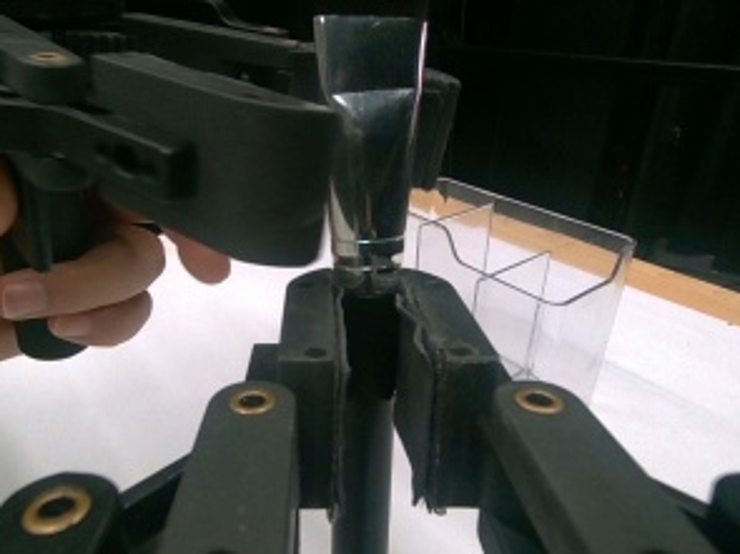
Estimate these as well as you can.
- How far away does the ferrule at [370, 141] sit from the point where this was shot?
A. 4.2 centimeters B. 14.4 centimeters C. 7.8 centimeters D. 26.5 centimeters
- C.
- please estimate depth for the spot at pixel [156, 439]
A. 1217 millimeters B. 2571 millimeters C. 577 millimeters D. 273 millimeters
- D.
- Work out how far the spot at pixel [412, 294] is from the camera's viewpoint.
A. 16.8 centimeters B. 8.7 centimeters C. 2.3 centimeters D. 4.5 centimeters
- B.
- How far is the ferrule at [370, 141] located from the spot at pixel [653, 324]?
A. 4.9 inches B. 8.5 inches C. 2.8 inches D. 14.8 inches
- D.
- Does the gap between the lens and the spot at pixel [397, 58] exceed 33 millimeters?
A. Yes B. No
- A.
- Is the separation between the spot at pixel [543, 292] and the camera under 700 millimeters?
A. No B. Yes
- B.
